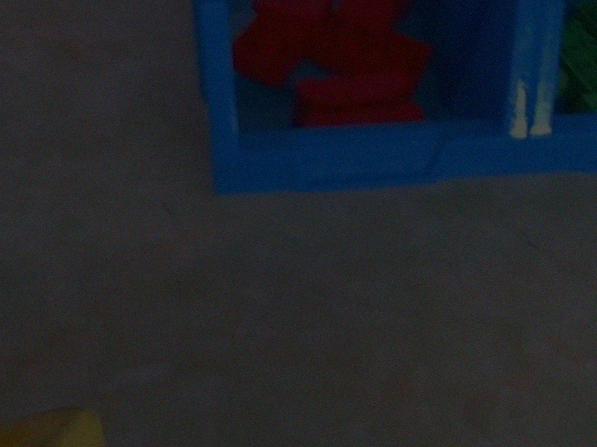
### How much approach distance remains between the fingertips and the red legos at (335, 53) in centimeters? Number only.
31.6

